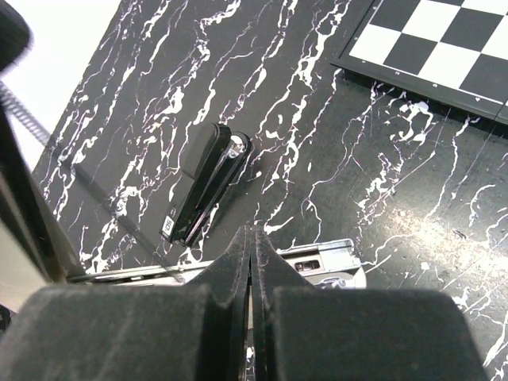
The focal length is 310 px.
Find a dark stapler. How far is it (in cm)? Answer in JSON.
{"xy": [217, 154], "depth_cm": 33.6}
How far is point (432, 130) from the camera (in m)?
0.29
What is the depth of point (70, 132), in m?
0.53
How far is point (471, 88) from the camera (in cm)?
26.2
